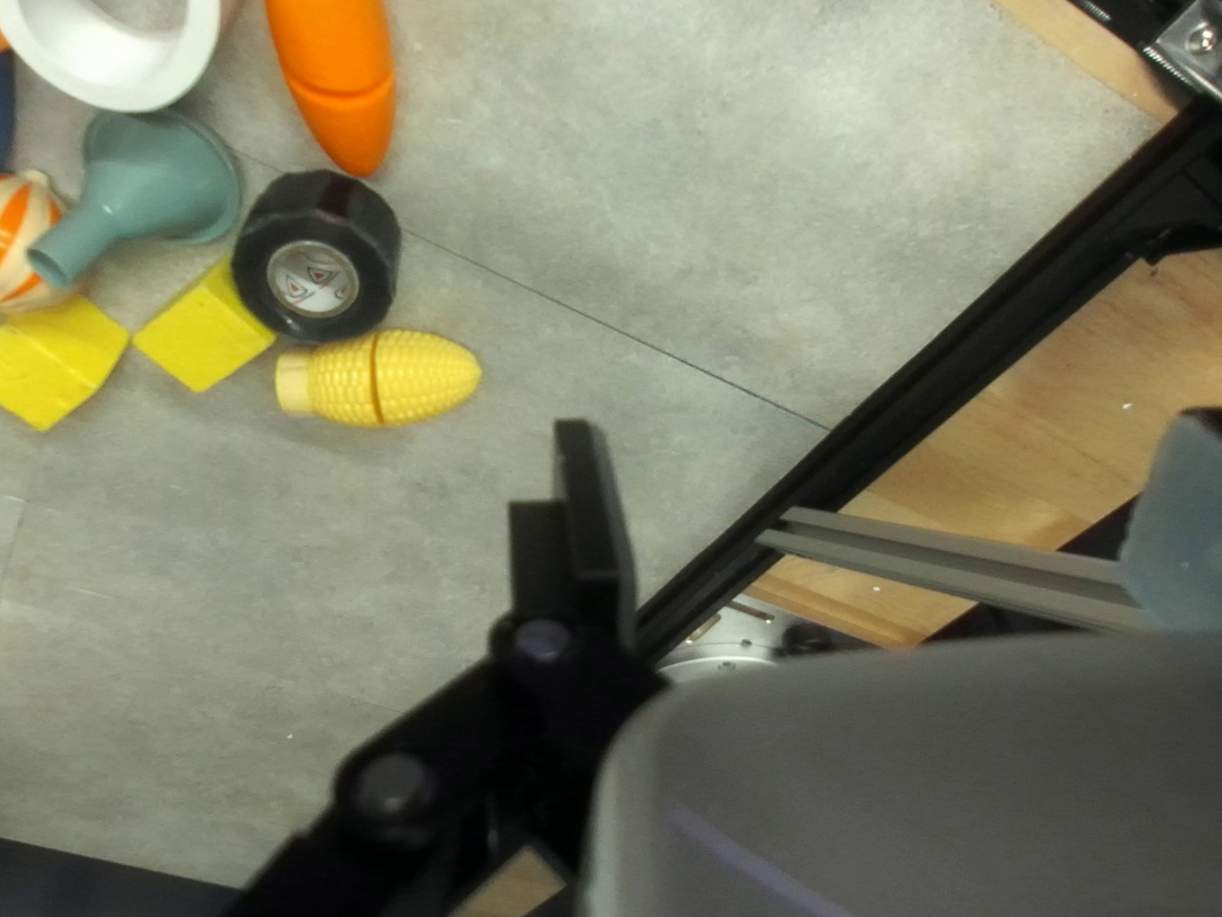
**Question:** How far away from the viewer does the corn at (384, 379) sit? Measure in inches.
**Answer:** Looks like 14.3 in.

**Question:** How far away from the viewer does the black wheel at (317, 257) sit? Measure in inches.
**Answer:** Looks like 12.9 in.

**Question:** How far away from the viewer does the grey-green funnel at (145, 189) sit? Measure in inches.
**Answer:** Looks like 12.6 in.

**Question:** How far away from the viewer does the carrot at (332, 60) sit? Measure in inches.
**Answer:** Looks like 11.0 in.

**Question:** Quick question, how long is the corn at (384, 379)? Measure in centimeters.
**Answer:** It comes to about 7.9 cm.

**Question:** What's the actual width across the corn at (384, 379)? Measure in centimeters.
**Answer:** Around 3.6 cm across.

